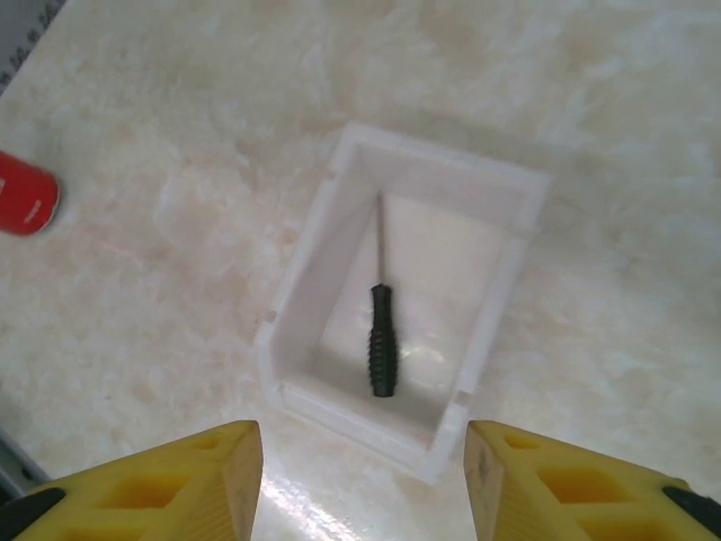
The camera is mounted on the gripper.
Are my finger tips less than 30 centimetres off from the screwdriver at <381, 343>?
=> yes
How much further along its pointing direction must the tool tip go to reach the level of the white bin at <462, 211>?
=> Approximately 21.3 centimetres.
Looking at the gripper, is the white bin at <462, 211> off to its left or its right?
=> Pretty sure it's right.
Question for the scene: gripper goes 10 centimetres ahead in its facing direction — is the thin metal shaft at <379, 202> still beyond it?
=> yes
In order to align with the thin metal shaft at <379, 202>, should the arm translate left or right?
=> Pretty sure it's right.
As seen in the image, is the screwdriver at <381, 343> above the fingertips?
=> Yes.
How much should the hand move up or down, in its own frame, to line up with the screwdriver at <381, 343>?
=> The up/down offset of the screwdriver at <381, 343> from the tool axis, in the gripper frame, is 9.7 centimetres down.
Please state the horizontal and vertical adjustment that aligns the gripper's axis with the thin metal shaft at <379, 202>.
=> Go 1.4 centimetres to the right and 2.2 centimetres down.
